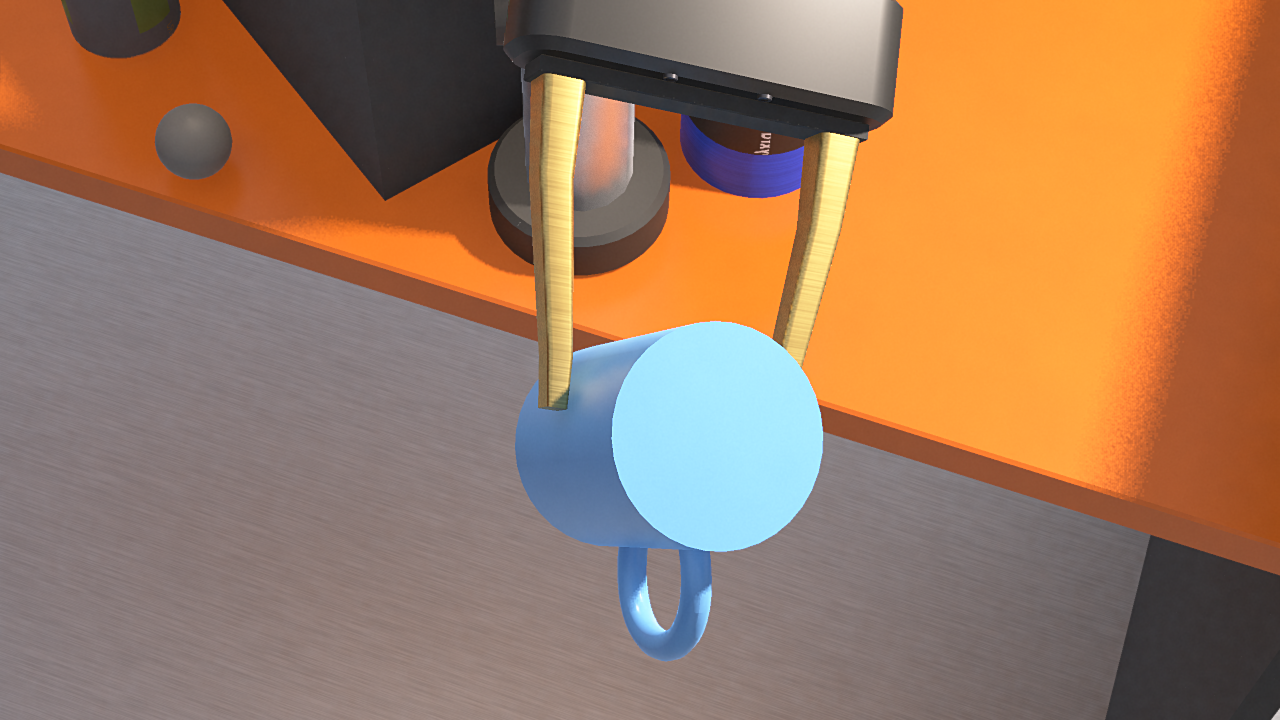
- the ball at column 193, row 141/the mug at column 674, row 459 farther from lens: ball
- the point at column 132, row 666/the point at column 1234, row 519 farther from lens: point at column 132, row 666
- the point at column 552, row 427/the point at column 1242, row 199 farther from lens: point at column 1242, row 199
